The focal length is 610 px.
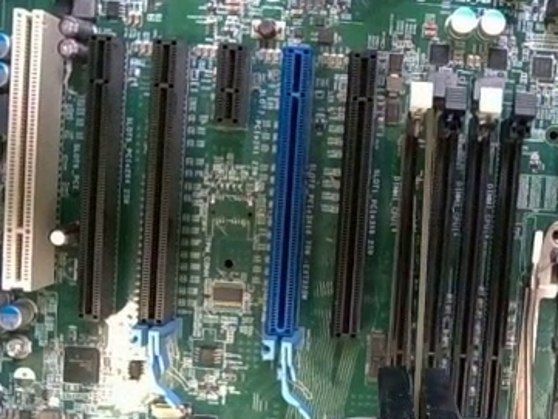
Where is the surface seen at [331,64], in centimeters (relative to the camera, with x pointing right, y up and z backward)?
(1.7, 4.6, -19.4)

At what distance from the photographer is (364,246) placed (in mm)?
190

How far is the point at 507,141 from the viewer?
0.182 metres

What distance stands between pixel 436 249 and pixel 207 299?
7.6 centimetres

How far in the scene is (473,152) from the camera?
0.185 m

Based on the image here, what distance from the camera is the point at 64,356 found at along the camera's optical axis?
0.692ft

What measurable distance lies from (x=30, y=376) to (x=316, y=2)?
0.506 feet

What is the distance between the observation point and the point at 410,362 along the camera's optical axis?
7.55 inches

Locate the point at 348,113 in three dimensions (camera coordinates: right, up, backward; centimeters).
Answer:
(2.2, 2.9, -18.5)

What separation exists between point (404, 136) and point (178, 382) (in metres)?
0.109

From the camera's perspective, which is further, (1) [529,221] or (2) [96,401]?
(2) [96,401]

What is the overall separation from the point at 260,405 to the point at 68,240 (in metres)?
0.081

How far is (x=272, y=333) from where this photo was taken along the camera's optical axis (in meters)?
0.189

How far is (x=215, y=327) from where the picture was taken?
203 millimetres

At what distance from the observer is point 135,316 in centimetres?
20.6

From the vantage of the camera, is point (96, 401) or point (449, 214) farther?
point (96, 401)

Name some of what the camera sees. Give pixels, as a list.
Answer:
- ram (422, 224)
